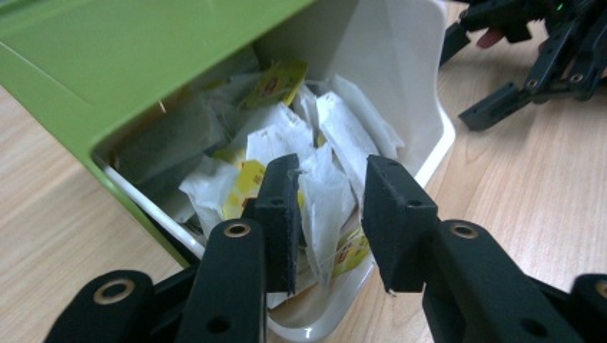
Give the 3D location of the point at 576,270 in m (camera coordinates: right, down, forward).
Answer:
(0.151, 0.055, 0.171)

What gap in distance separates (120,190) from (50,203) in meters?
0.211

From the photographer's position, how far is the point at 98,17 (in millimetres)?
126

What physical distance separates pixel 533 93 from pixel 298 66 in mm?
156

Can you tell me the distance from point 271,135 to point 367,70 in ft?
0.235

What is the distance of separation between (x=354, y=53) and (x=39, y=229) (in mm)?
238

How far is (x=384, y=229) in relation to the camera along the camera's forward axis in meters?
0.084

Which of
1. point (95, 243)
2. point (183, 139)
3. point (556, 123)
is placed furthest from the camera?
point (556, 123)

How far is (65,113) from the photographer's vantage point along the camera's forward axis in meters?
0.081

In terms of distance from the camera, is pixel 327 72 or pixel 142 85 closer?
pixel 142 85

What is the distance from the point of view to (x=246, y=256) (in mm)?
64

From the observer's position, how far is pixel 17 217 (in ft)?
0.723

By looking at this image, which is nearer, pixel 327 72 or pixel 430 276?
pixel 430 276

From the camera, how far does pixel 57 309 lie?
0.585ft

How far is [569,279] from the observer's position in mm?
168

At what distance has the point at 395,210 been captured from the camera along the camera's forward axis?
0.077m

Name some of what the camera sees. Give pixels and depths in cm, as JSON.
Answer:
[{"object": "lid", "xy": [108, 65], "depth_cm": 10.0}]

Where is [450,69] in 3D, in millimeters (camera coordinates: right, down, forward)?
(138, -97, 291)
